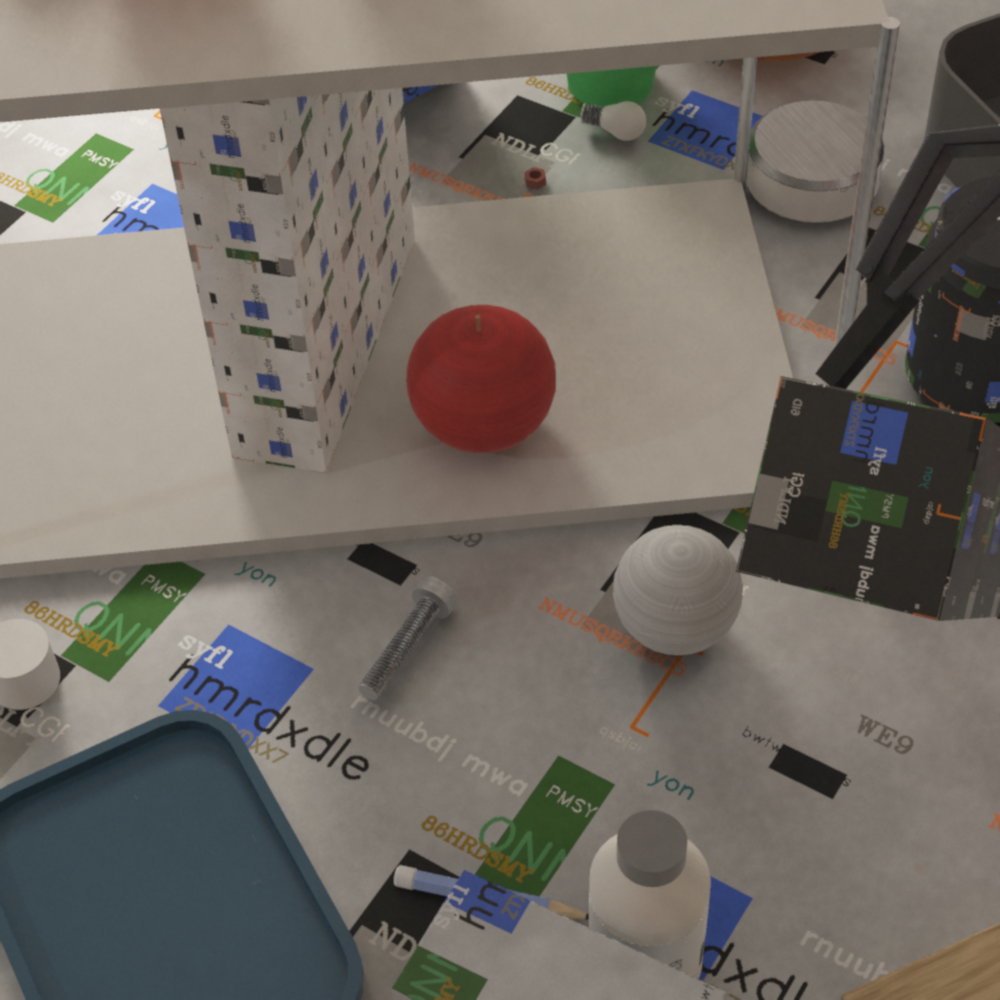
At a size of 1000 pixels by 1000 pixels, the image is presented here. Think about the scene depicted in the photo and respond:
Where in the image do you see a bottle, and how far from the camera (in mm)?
(652, 891), 839 mm

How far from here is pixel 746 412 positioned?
1120 mm

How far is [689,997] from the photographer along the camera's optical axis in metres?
0.821

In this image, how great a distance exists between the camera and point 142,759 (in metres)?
0.995

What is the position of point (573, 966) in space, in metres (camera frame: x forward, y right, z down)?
(0.832, 0.031, 0.197)

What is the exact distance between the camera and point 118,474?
1105mm

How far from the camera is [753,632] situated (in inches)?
40.84

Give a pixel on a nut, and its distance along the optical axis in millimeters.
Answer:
(535, 174), 1268 millimeters

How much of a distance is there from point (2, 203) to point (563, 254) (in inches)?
14.49

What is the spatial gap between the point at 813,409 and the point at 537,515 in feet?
1.259

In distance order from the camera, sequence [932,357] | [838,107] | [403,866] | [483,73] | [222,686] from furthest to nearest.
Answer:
[838,107] > [932,357] > [222,686] > [403,866] > [483,73]

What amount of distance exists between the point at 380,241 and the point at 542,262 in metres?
0.116

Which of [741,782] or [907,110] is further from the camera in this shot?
[907,110]

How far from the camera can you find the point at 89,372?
1156 millimetres

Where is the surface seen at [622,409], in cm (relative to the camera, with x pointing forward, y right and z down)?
(112.5, 7.0, -5.2)

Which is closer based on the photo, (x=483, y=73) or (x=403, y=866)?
(x=483, y=73)

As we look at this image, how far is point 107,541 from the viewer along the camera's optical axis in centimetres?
107.4

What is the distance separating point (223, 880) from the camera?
0.950 metres

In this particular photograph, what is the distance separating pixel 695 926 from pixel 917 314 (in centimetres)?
41.0
